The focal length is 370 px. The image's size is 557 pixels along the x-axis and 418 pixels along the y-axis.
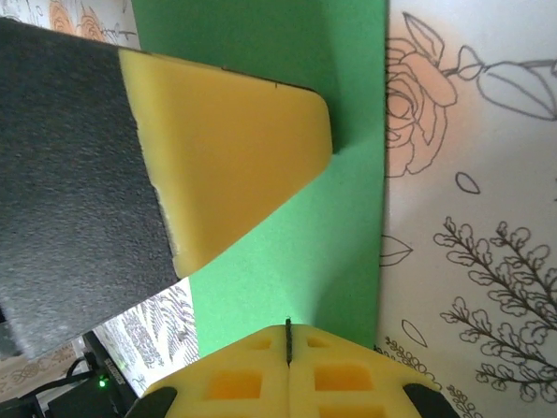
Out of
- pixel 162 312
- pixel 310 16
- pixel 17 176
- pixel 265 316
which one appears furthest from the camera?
pixel 162 312

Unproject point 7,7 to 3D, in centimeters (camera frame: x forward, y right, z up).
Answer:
(24.9, -18.5, 13.9)

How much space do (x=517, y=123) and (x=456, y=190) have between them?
1.4cm

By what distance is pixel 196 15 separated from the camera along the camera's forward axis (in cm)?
10.0

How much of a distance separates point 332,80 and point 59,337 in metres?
0.068

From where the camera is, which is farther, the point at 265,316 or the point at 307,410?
the point at 265,316

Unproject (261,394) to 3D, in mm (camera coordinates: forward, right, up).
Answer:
(62, -3, -31)

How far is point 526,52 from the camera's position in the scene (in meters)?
0.049

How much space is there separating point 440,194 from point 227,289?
95 mm

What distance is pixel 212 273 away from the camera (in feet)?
0.477

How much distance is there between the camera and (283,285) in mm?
111

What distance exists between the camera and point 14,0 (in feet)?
0.758

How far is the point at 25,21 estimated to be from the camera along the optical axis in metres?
0.227

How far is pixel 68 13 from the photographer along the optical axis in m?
0.171

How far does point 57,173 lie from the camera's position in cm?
5.2

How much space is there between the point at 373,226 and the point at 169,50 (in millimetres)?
86

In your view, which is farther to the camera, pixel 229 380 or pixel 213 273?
pixel 213 273

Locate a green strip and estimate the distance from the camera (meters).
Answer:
[300, 251], 0.099 meters
